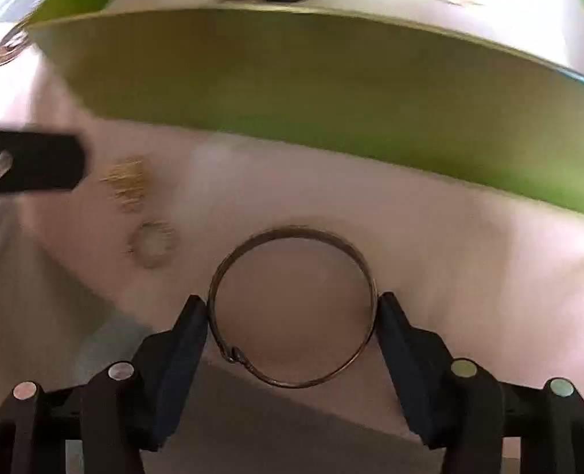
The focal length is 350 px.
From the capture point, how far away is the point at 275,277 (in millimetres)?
133

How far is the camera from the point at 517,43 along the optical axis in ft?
0.52

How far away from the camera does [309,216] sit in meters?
0.14

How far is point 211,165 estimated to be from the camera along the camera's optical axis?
150 millimetres

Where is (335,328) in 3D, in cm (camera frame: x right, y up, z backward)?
(1.6, -3.3, -12.5)

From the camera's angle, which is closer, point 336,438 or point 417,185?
point 336,438

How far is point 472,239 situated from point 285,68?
9.6cm

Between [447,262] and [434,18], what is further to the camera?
[434,18]

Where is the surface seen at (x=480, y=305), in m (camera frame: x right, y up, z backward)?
(0.072, -0.028, -0.121)

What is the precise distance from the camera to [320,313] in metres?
0.13

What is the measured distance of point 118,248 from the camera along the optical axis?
14.3cm

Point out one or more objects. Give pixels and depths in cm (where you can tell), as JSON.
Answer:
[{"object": "brooch", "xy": [128, 180], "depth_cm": 14.7}, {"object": "thin metal bangle", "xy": [294, 232]}]

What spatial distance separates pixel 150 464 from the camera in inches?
4.49

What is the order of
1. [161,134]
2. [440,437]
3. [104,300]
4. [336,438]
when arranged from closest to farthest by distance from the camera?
[440,437]
[336,438]
[104,300]
[161,134]

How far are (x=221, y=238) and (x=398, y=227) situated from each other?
2.76 inches

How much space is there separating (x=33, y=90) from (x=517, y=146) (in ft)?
0.92

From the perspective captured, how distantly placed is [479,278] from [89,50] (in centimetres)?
18.1

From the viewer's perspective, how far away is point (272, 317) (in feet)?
0.42
